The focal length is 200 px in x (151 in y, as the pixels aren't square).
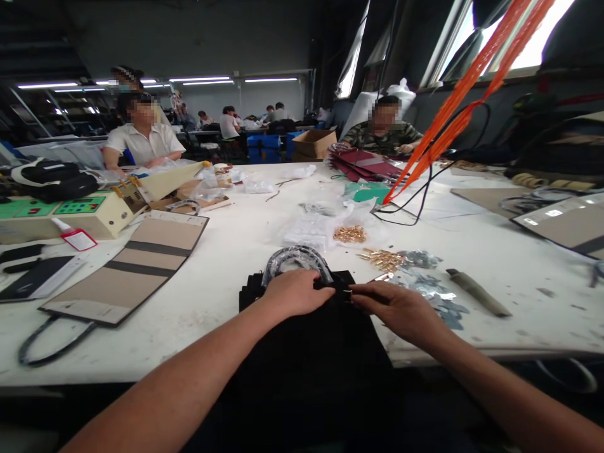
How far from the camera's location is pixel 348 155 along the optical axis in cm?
136.0

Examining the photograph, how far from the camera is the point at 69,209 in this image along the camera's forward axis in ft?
1.84

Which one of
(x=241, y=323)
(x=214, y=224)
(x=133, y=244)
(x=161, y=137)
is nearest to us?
(x=241, y=323)

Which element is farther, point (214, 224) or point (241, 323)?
point (214, 224)

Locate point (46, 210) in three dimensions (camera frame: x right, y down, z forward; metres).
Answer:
(-0.860, -0.072, 0.548)

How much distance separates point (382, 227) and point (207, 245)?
0.62 m

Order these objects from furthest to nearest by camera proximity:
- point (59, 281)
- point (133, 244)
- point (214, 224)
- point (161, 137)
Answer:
point (161, 137) > point (214, 224) > point (133, 244) > point (59, 281)

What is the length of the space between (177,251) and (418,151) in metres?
0.78

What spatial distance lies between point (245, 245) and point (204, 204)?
34.5cm

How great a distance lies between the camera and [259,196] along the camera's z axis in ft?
3.30

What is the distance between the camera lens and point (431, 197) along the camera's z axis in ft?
3.59

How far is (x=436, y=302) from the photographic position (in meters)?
0.50

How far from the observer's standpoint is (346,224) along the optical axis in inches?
30.33

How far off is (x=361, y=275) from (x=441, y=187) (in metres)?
1.02

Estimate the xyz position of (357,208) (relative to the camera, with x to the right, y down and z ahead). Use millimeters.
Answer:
(193, -85, 763)

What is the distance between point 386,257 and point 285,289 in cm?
41.0

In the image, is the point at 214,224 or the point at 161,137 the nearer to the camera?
the point at 214,224

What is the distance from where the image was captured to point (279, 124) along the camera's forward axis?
4.28 metres

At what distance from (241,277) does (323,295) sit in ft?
0.93

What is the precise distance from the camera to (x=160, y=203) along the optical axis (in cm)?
84.2

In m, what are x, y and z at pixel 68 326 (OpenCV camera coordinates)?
(-0.508, 0.292, 0.358)

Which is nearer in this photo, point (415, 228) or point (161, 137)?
point (415, 228)

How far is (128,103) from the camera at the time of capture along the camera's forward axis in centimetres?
114.3
